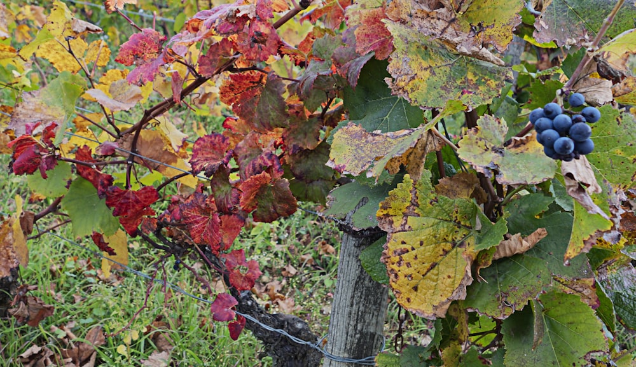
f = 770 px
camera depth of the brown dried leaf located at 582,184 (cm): 62
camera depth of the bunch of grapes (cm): 60
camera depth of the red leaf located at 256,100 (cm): 91
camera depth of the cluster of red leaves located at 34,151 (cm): 98
